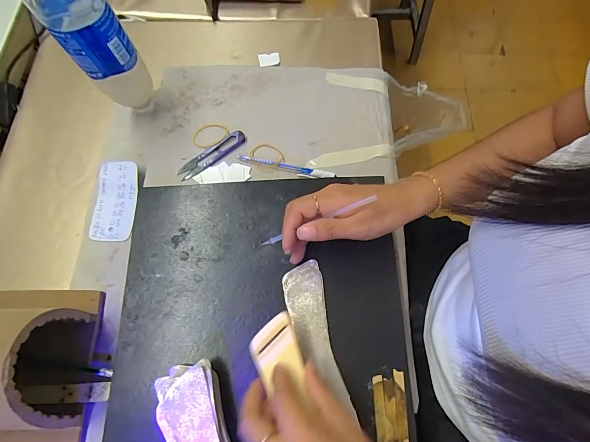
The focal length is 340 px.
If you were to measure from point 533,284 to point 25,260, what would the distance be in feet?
1.679

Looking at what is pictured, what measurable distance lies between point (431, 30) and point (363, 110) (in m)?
1.302

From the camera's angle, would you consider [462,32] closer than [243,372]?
No

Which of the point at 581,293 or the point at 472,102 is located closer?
the point at 581,293

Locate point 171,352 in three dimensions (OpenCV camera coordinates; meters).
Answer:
(-0.130, 0.138, 0.357)

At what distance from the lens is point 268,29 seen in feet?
1.785

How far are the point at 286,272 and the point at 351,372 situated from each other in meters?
0.123

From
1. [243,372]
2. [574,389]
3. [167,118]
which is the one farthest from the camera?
[167,118]

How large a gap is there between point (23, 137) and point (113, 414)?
1.266 ft

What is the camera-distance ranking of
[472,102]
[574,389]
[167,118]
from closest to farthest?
1. [574,389]
2. [167,118]
3. [472,102]

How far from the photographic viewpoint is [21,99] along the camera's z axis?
1.588ft

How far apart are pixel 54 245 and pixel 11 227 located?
6.2cm

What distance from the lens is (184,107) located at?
0.481 meters

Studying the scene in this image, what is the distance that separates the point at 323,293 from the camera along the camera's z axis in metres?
0.371

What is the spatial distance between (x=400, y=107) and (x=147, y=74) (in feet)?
1.462

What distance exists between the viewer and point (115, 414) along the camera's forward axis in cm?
34.0

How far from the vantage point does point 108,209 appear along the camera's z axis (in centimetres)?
42.9

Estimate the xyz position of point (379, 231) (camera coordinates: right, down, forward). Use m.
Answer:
(0.080, 0.010, 0.321)

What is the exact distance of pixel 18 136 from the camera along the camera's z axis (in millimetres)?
468

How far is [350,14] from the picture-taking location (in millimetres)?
545

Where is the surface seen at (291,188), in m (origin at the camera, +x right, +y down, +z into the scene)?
(-0.005, -0.040, 0.415)

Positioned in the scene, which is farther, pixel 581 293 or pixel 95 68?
pixel 95 68

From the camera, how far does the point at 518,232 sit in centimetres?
22.7
